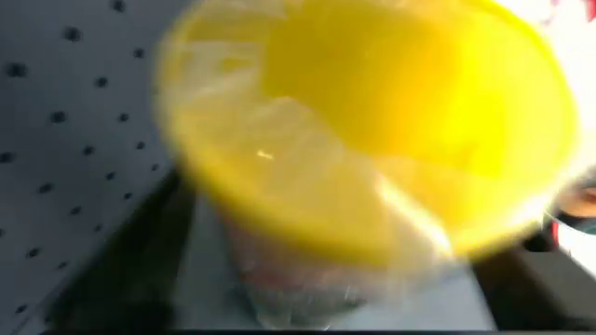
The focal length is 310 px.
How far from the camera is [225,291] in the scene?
221 mm
